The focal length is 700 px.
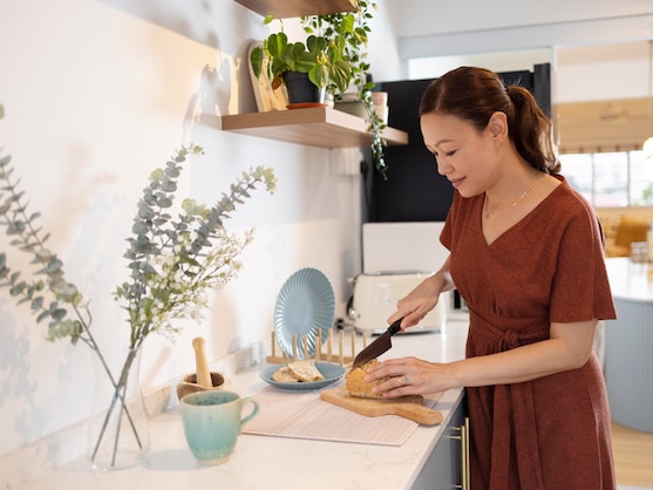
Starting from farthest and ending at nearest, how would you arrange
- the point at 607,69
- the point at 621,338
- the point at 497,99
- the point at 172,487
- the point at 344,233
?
the point at 607,69
the point at 621,338
the point at 344,233
the point at 497,99
the point at 172,487

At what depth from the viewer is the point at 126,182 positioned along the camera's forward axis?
1.34 meters

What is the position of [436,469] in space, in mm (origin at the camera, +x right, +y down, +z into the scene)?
(208, 424, 1312)

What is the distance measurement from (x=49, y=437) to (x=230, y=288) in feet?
2.16

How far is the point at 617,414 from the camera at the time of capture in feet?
12.3

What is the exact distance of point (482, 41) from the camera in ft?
10.0

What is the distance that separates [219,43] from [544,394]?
108cm

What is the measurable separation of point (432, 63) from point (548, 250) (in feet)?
6.79

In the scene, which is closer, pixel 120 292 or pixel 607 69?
pixel 120 292

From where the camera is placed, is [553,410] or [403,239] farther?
[403,239]

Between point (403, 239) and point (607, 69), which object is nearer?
point (403, 239)

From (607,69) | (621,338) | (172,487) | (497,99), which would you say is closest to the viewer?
(172,487)

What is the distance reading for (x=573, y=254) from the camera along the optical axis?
4.32 ft

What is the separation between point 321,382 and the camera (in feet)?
5.08

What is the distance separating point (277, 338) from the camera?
1827 millimetres

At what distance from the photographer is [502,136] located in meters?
1.42

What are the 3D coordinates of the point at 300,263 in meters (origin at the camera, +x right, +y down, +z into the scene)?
(-0.08, 0.06, 2.14)

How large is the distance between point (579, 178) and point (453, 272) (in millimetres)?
11478

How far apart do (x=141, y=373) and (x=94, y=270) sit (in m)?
0.25

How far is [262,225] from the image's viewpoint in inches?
74.1

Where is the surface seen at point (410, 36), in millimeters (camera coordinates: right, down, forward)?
(384, -946, 3160)

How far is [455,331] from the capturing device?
223cm

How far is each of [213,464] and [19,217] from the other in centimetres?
49
